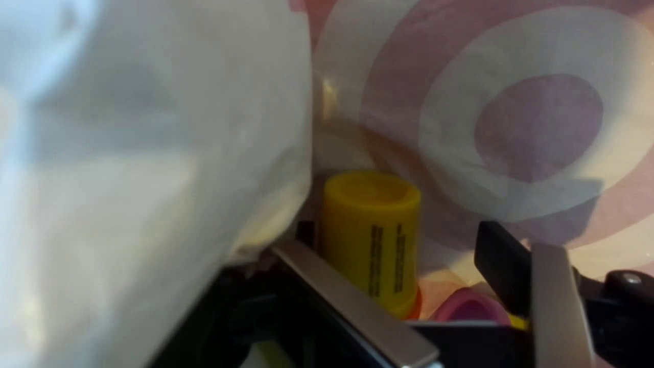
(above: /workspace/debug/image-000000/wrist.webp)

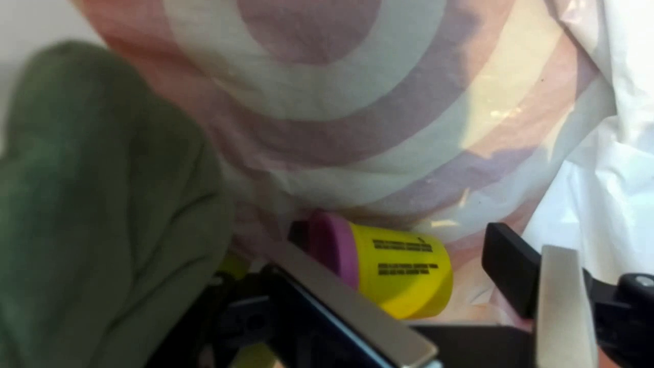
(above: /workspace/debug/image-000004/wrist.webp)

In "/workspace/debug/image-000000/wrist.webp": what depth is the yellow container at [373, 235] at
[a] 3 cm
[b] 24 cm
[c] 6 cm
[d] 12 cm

d

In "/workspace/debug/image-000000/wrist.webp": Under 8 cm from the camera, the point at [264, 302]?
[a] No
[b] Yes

a

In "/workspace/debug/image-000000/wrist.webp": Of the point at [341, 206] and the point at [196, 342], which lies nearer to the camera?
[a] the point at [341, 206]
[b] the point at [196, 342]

b

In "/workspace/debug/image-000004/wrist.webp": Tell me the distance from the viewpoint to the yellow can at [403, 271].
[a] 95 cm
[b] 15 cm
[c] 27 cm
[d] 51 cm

b

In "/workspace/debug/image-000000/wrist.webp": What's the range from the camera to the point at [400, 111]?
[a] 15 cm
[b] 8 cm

a

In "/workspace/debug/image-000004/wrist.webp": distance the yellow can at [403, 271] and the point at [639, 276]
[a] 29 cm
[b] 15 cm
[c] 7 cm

c

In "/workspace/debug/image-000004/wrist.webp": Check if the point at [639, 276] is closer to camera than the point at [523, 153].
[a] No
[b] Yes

b

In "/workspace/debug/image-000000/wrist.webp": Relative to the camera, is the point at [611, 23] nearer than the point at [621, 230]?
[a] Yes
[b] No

a

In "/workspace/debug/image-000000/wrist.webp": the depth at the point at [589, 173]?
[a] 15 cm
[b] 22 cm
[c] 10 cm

a

